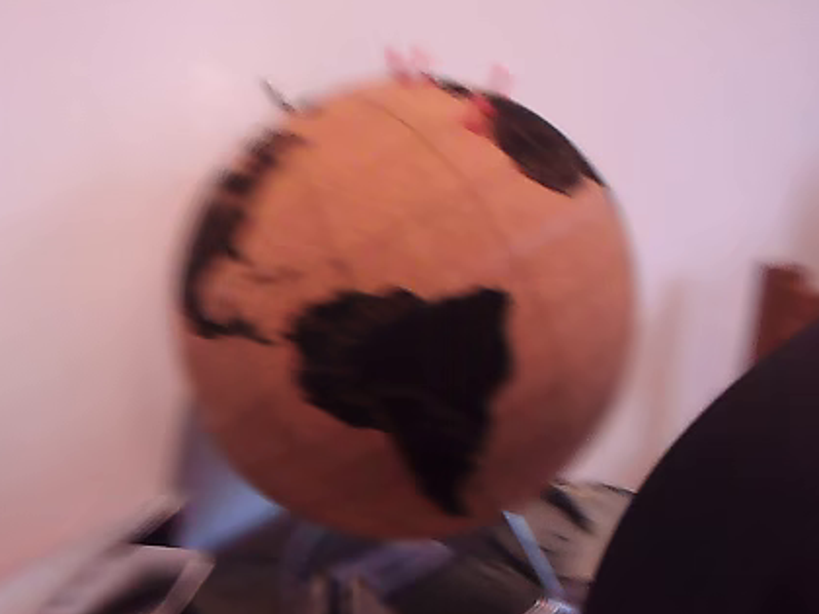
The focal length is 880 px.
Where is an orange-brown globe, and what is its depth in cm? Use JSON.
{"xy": [410, 279], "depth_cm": 37.5}
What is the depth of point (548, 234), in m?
0.384
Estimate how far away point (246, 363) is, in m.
0.406
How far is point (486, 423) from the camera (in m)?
0.389
